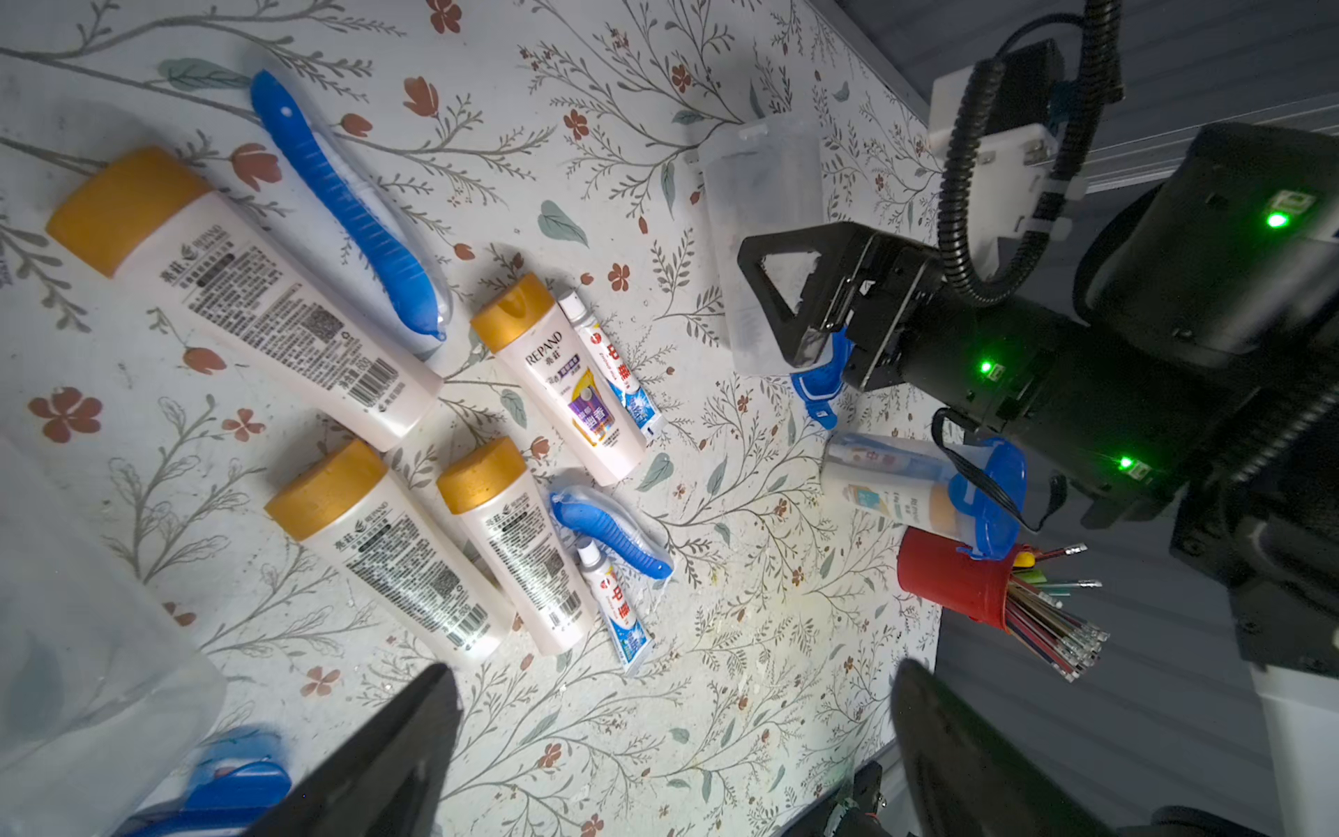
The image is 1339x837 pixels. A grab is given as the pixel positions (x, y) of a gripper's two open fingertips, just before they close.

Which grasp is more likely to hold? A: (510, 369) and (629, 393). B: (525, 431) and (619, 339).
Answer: B

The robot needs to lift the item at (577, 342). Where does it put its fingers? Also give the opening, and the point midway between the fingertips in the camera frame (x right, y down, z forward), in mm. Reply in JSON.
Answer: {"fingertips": [[528, 434], [616, 338]], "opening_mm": 77, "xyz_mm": [-54, -19, 275]}

